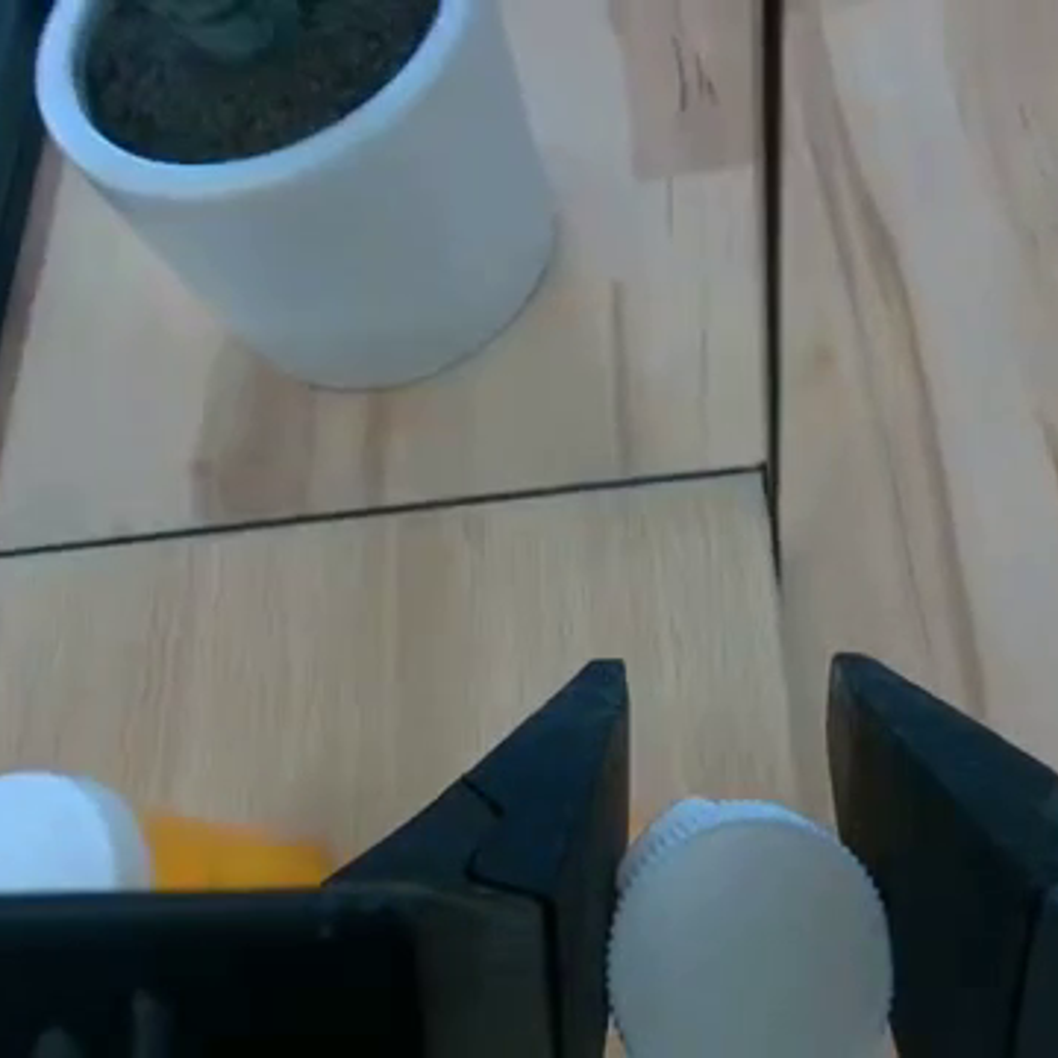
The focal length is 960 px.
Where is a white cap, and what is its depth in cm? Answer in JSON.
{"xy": [747, 959], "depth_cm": 7.6}
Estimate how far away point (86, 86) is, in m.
0.191
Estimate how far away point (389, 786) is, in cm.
15.8
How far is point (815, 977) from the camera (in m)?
0.075
